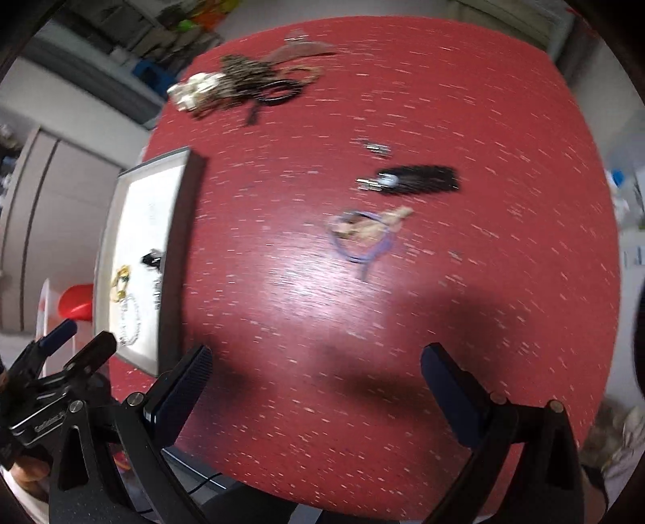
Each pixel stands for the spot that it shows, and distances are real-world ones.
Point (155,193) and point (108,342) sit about 267 millimeters from each other.
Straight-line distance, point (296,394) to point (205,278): 160 millimeters.
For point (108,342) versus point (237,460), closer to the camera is point (108,342).
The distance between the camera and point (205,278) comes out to 263 millimeters.
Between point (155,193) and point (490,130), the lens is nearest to point (490,130).
